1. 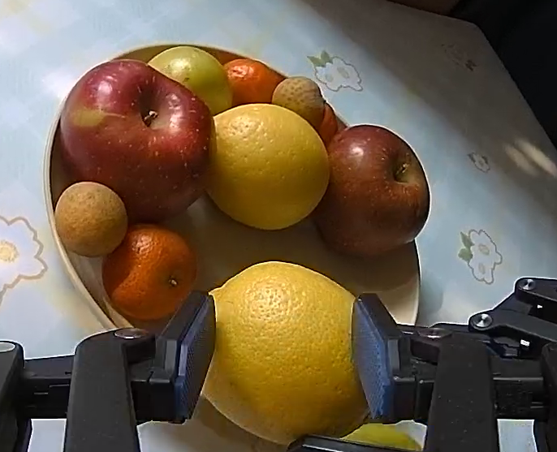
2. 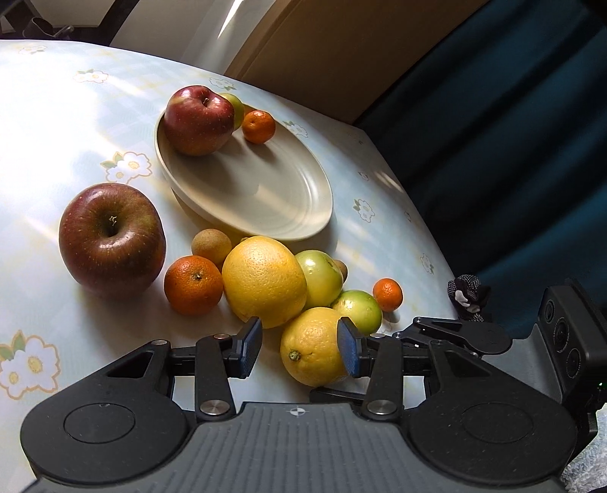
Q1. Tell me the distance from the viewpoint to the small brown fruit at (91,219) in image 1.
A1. Relative to the camera, the small brown fruit at (91,219) in image 1 sits at a depth of 0.208 metres.

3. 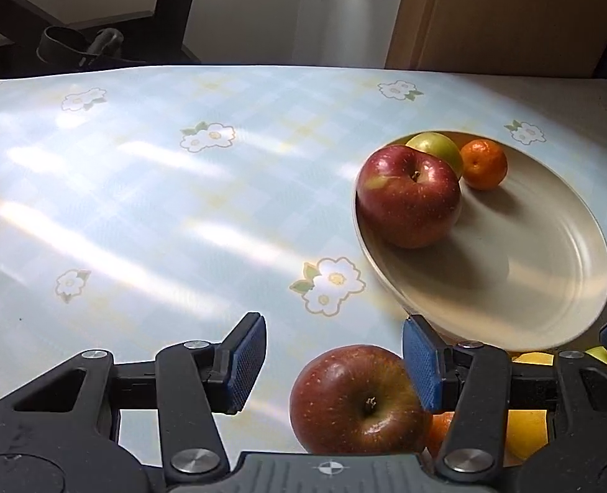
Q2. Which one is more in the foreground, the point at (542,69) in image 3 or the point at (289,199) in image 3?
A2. Weighing the point at (542,69) in image 3 against the point at (289,199) in image 3 for camera distance, the nearer is the point at (289,199) in image 3.

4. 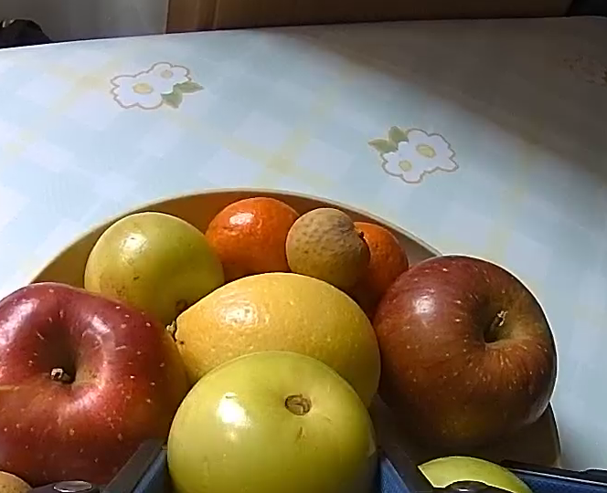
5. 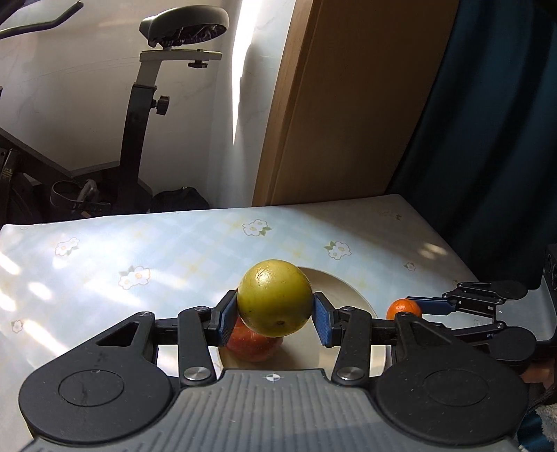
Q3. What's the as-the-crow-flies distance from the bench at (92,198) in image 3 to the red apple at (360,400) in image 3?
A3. A straight line from the bench at (92,198) in image 3 to the red apple at (360,400) in image 3 would be 0.240 metres long.

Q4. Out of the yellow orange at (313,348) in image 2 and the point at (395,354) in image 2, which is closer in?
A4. Comparing how far the yellow orange at (313,348) in image 2 and the point at (395,354) in image 2 are from the camera, the nearer is the point at (395,354) in image 2.

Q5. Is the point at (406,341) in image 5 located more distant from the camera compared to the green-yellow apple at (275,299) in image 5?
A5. no

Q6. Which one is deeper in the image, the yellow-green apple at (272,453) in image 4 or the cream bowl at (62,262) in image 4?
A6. Between the cream bowl at (62,262) in image 4 and the yellow-green apple at (272,453) in image 4, the greater distance from the camera belongs to the cream bowl.

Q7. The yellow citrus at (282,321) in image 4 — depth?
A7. The yellow citrus at (282,321) in image 4 appears at a camera distance of 0.196 metres.

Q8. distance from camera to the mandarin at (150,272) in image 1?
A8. The mandarin at (150,272) in image 1 has a depth from the camera of 0.226 metres.

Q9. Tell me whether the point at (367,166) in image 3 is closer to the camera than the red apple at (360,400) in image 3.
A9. no

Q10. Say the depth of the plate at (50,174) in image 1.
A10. The plate at (50,174) in image 1 is at a depth of 0.230 metres.

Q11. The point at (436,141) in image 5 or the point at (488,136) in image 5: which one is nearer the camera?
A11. When the point at (436,141) in image 5 and the point at (488,136) in image 5 are compared by distance to the camera, the closer is the point at (488,136) in image 5.

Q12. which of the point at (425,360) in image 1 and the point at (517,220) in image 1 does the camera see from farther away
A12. Comparing the point at (425,360) in image 1 with the point at (517,220) in image 1, the object at greater depth is the point at (517,220) in image 1.

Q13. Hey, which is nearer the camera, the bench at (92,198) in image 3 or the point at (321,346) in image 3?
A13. Between the point at (321,346) in image 3 and the bench at (92,198) in image 3, the nearer to the camera turns out to be the point at (321,346) in image 3.

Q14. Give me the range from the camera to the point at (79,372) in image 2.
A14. Looking through the camera, the point at (79,372) in image 2 is about 0.114 metres away.

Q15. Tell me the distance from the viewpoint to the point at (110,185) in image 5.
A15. In camera coordinates, the point at (110,185) in image 5 has a depth of 0.647 metres.

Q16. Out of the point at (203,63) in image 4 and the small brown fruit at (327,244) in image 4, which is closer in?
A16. Depth-wise, of the point at (203,63) in image 4 and the small brown fruit at (327,244) in image 4, the nearer is the small brown fruit at (327,244) in image 4.

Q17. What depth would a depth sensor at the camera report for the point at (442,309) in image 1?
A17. The point at (442,309) in image 1 is at a depth of 0.360 metres.

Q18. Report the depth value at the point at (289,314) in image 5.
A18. Looking through the camera, the point at (289,314) in image 5 is about 0.129 metres away.

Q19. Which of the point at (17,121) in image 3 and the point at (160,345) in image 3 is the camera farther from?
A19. Looking at the point at (17,121) in image 3 and the point at (160,345) in image 3, the one further back is the point at (17,121) in image 3.

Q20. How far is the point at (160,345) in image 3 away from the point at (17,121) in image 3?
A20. Straight-line distance, the point at (160,345) in image 3 to the point at (17,121) in image 3: 0.274 metres.

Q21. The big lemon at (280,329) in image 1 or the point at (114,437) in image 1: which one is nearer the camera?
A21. Out of the big lemon at (280,329) in image 1 and the point at (114,437) in image 1, closest to the camera is the point at (114,437) in image 1.

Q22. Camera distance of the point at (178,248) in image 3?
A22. Looking through the camera, the point at (178,248) in image 3 is about 0.299 metres away.

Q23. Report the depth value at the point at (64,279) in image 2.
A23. Relative to the camera, the point at (64,279) in image 2 sits at a depth of 0.132 metres.

